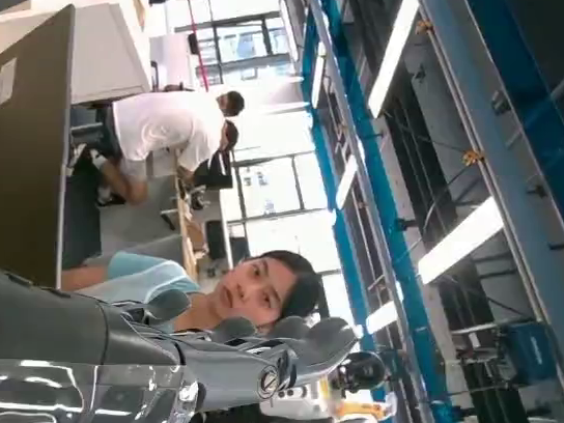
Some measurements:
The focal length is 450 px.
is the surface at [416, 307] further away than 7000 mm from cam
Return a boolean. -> false
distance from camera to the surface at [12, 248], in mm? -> 394
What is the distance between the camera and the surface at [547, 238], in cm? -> 247.0
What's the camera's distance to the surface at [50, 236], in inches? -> 14.6
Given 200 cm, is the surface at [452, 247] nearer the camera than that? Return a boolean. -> false
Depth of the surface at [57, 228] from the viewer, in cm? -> 36.9
